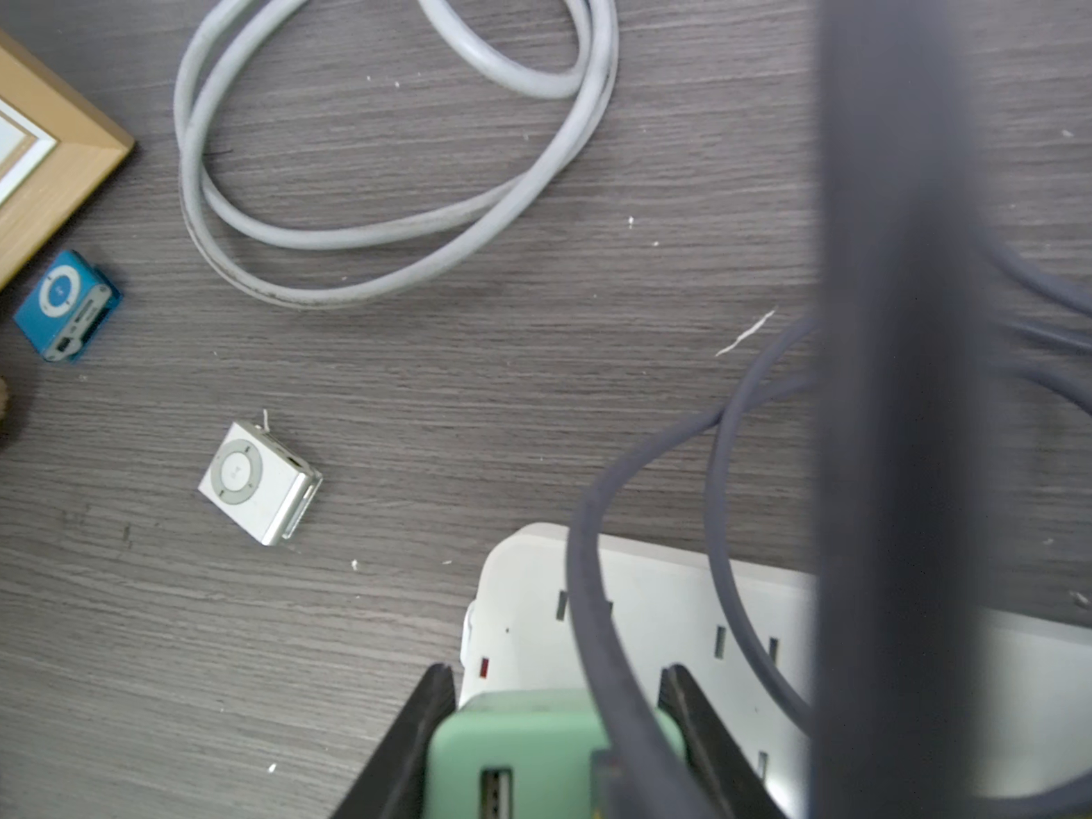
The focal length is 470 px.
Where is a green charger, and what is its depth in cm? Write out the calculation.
Location: (542, 758)
Edges: (426, 762), (610, 762)
Span in the image = 610 - 426 = 184 px
Actual span ≈ 2.6 cm
Distance from the camera = focal length × actual span / span in the image = 470 × 2.6 / 184 = 6.6 cm
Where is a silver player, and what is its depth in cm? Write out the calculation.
Location: (255, 482)
Edges: (221, 442), (304, 515)
Span in the image = √((304 - 221)² + (515 - 442)²) = 111 px
Actual span ≈ 4.0 cm
Distance from the camera = focal length × actual span / span in the image = 470 × 4.0 / 111 = 16.9 cm
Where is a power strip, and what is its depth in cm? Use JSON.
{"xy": [1038, 685], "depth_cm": 10.7}
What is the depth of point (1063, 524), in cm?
12.9
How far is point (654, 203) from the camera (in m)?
0.17
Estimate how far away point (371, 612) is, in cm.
16.5
